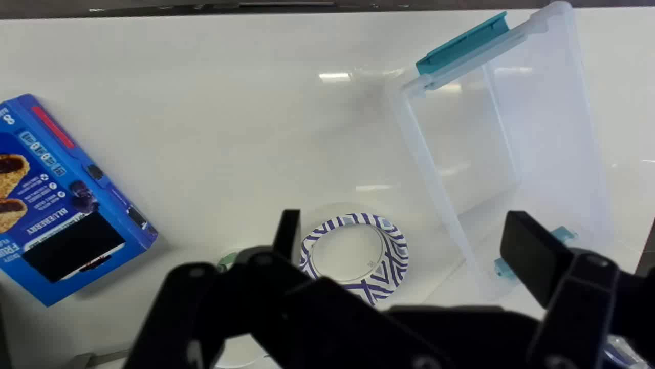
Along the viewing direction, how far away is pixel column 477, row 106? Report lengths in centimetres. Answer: 45.9 centimetres
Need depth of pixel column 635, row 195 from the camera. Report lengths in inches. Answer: 21.7 inches
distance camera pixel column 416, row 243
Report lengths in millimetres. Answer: 531 millimetres
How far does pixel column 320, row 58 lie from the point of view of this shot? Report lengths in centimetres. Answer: 41.1 centimetres
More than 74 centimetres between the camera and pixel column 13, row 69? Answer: No
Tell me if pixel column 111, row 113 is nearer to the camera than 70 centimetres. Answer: Yes
